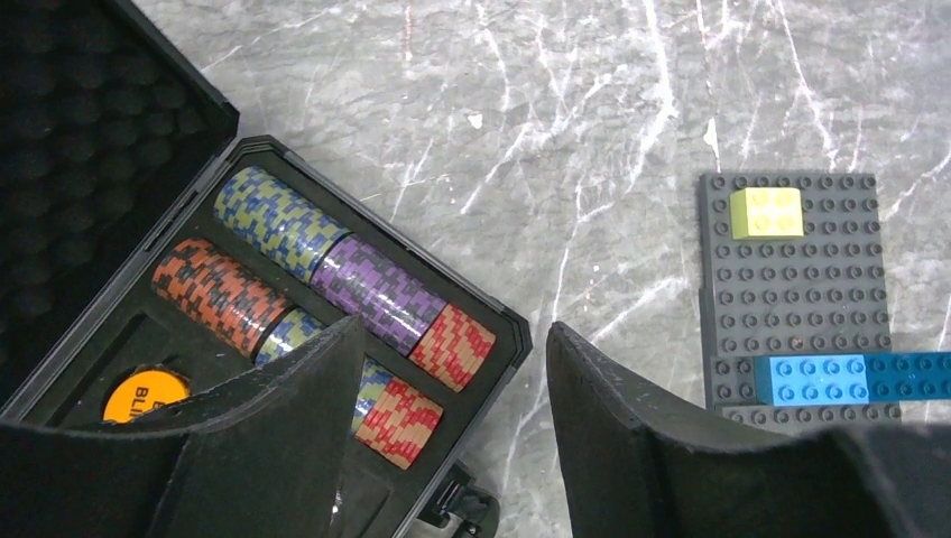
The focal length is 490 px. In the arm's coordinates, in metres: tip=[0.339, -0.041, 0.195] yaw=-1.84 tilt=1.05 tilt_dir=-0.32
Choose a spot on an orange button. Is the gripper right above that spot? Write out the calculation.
Orange button: pixel (153, 389)
Where the gripper would land: (443, 338)
Error right in the image: about -0.165 m
Error up in the image: about -0.031 m
Image right, in the arm's axes = (cos(yaw), sin(yaw)) = (cos(-1.84), sin(-1.84)) = (-0.266, -0.964)
Image up, in the arm's axes = (-sin(yaw), cos(yaw)) = (0.964, -0.266)
Move = error right * image right + error up * image up = -0.165 * (-0.266, -0.964) + (-0.031) * (0.964, -0.266) = (0.014, 0.167) m
New position = tip + move = (0.339, -0.041) + (0.014, 0.167) = (0.353, 0.126) m
Length of the move = sqrt(0.014^2 + 0.167^2) = 0.168 m
Lined up (within 0.02 m)? 0.168 >= 0.02, so no
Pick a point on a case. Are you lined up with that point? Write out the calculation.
Case: pixel (123, 151)
Where the gripper would land: (443, 338)
Error right in the image: about -0.163 m
Error up in the image: about 0.089 m
Image right, in the arm's axes = (cos(yaw), sin(yaw)) = (cos(-1.84), sin(-1.84)) = (-0.266, -0.964)
Image up, in the arm's axes = (-sin(yaw), cos(yaw)) = (0.964, -0.266)
Move = error right * image right + error up * image up = -0.163 * (-0.266, -0.964) + 0.089 * (0.964, -0.266) = (0.129, 0.133) m
New position = tip + move = (0.339, -0.041) + (0.129, 0.133) = (0.468, 0.092) m
Length of the move = sqrt(0.129^2 + 0.133^2) = 0.185 m
Lined up (within 0.02 m)? 0.185 >= 0.02, so no
